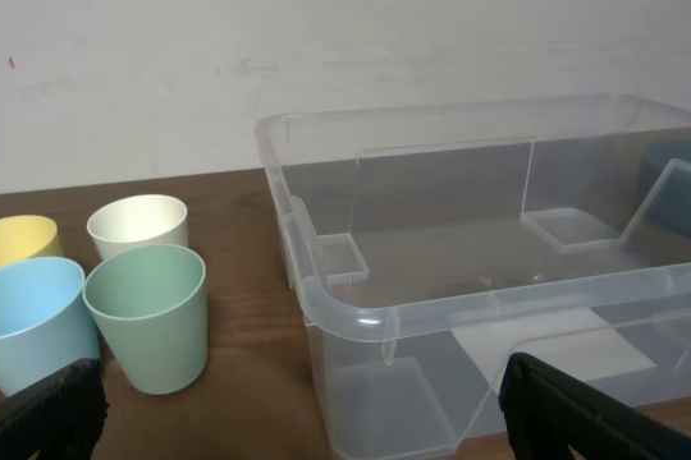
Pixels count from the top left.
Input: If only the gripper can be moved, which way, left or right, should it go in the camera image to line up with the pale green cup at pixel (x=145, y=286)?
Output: left
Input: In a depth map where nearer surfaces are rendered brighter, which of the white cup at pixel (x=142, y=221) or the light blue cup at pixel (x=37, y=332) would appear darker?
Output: the white cup
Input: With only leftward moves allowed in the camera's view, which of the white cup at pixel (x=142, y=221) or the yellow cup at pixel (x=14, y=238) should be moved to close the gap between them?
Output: the white cup
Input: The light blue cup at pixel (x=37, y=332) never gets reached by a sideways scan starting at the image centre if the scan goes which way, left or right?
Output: right
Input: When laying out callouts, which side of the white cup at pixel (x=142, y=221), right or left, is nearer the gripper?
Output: right
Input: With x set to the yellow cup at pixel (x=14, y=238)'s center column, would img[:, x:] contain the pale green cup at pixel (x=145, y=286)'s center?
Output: yes
